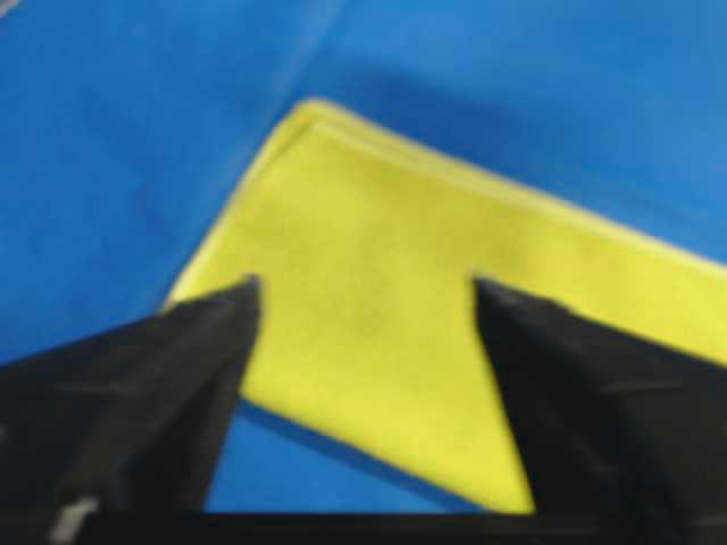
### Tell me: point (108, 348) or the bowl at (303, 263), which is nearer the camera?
not in view

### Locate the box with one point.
no box in this image

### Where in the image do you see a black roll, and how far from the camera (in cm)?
no black roll visible

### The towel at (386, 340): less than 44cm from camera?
yep

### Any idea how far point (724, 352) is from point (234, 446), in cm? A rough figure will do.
21cm

